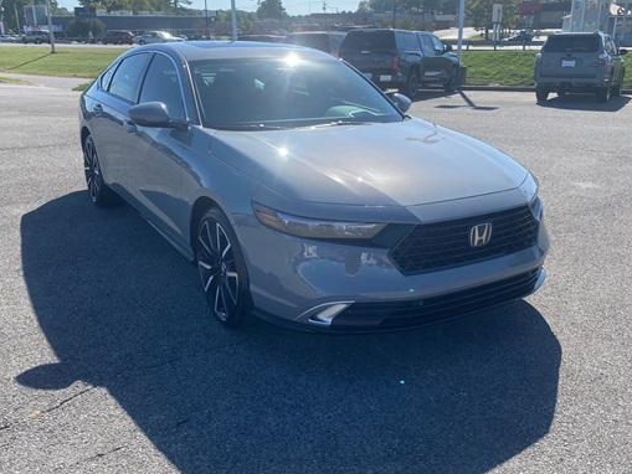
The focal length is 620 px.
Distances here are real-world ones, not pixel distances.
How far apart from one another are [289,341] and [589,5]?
43569 millimetres

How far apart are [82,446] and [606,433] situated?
2.37 meters

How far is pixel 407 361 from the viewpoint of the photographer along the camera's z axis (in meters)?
3.45

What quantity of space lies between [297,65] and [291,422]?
2.93 m

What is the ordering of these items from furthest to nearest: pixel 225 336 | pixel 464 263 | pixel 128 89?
pixel 128 89, pixel 225 336, pixel 464 263

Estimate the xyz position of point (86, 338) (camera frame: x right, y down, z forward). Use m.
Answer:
(-1.37, 0.60, 3.78)

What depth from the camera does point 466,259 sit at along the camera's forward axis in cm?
321

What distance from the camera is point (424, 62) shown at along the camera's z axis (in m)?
18.3

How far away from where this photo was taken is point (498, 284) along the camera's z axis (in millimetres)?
3362

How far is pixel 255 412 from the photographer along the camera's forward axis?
3031mm

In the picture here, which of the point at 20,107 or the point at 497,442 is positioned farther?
the point at 20,107

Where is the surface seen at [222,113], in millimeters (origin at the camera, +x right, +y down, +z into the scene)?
(-626, -834, 4196)

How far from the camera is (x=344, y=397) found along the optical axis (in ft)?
10.3

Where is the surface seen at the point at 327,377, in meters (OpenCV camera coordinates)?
(0.06, 0.75, 3.32)

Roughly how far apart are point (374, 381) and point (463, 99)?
15641 millimetres

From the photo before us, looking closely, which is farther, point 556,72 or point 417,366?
point 556,72

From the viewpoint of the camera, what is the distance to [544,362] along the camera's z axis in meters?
3.42

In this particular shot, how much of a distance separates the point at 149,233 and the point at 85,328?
191 cm

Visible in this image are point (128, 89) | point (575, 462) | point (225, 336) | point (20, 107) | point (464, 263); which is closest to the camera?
point (575, 462)

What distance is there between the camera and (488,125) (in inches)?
481

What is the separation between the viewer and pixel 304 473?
103 inches

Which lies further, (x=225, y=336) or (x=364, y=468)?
(x=225, y=336)

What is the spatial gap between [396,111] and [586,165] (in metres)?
4.65
